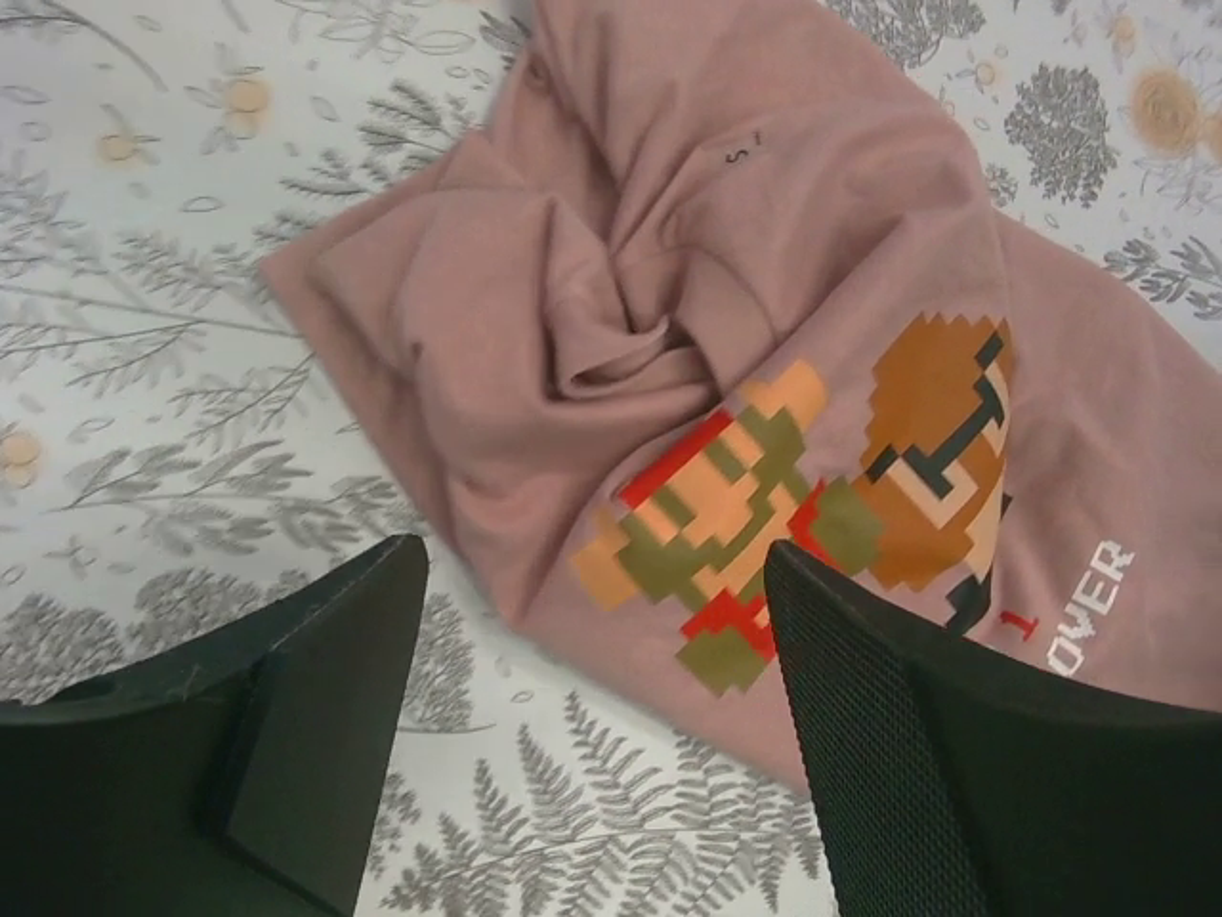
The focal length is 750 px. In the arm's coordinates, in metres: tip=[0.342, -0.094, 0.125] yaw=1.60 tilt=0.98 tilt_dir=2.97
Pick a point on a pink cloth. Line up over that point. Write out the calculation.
Pink cloth: pixel (707, 310)
Going straight down, the gripper lands at: (513, 542)
Offset right in the image ~ 0.057 m
Offset up in the image ~ 0.073 m
Image right, in the arm's axes = (cos(yaw), sin(yaw)) = (cos(1.60), sin(1.60)) = (-0.029, 1.000)
Image up, in the arm's axes = (-sin(yaw), cos(yaw)) = (-1.000, -0.029)
Move = offset right * image right + offset up * image up = 0.057 * (-0.029, 1.000) + 0.073 * (-1.000, -0.029) = (-0.075, 0.055) m
New position = tip + move = (0.342, -0.094) + (-0.075, 0.055) = (0.267, -0.039) m
Length of the move = sqrt((-0.075)**2 + 0.055**2) = 0.093 m
Lined up before the move (within 0.02 m)? 0.093 >= 0.02, so no
